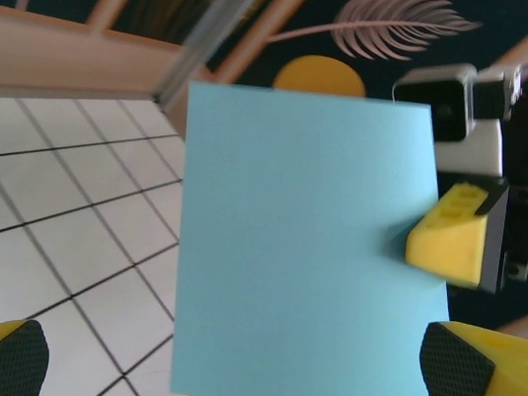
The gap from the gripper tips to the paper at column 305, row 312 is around 12.0 cm.
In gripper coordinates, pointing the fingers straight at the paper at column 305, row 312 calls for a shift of 3.8 cm to the right and 7.2 cm down.
